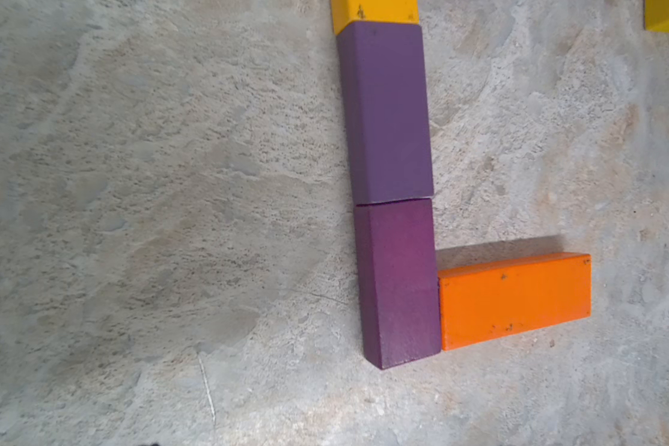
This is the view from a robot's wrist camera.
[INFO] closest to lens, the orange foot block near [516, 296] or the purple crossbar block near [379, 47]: purple crossbar block
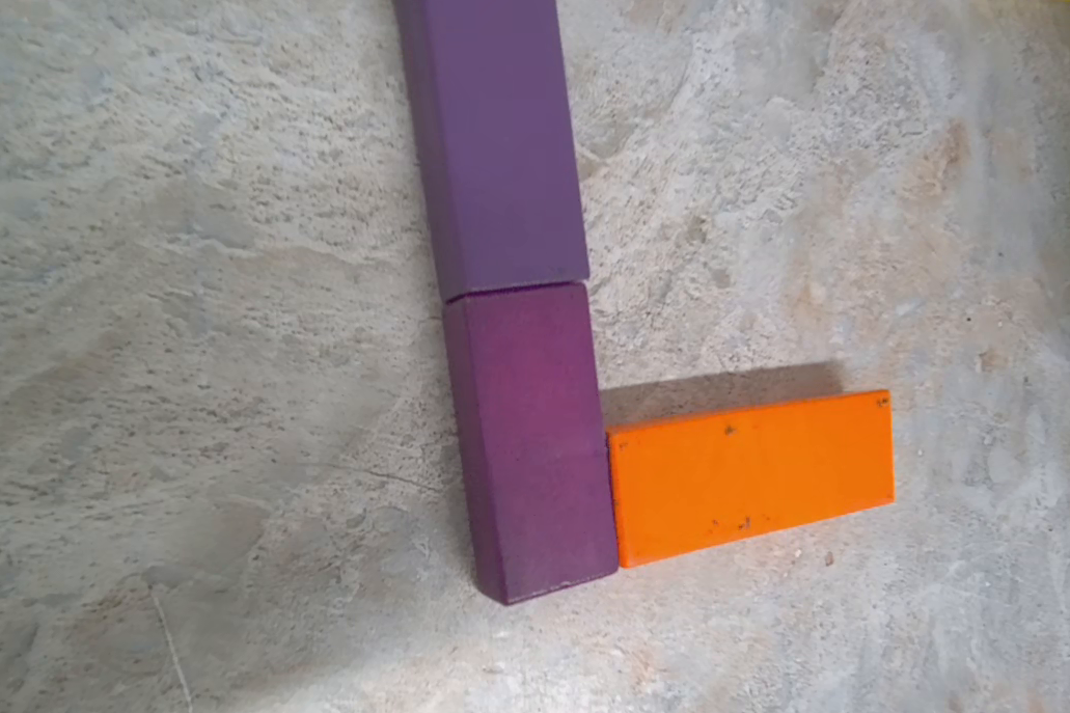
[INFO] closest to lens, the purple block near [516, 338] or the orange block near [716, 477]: purple block
